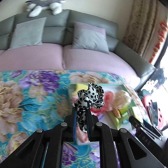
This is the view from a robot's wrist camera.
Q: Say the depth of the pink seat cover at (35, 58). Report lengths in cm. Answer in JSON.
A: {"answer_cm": 45}
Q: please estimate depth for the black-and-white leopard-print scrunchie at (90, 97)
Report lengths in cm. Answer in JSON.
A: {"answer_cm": 12}
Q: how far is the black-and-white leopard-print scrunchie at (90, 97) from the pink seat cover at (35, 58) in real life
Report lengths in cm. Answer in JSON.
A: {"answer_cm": 51}
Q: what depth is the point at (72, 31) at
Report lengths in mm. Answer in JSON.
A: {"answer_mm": 790}
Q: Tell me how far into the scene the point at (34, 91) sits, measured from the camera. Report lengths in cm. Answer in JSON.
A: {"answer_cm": 28}
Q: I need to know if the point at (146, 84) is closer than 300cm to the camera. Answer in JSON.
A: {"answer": true}
